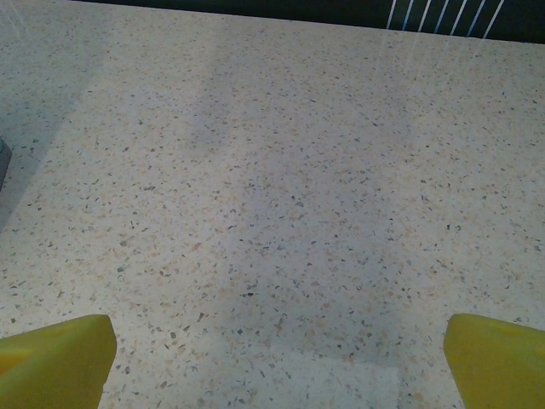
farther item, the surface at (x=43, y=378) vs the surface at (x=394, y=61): the surface at (x=394, y=61)
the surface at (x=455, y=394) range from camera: 151 millimeters
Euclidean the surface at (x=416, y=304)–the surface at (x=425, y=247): 39 millimeters
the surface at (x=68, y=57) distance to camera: 332 millimeters
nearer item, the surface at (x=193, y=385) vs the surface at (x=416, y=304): the surface at (x=193, y=385)
